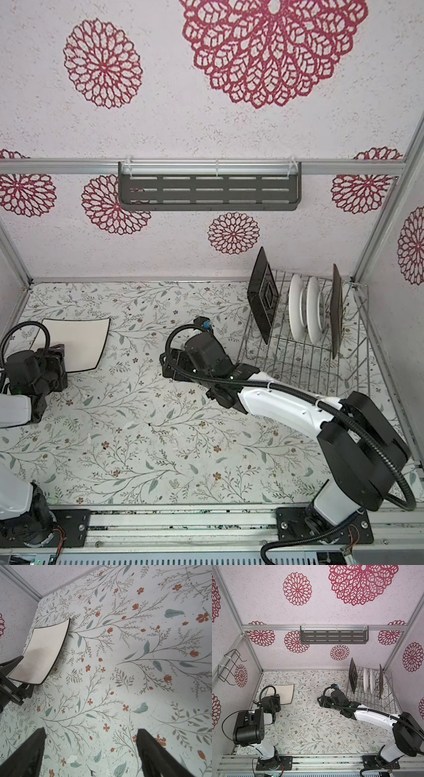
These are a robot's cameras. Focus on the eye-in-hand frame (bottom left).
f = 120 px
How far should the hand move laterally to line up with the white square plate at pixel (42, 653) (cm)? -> left 17.0 cm
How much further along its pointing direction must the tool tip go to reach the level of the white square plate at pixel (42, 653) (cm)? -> around 34.1 cm
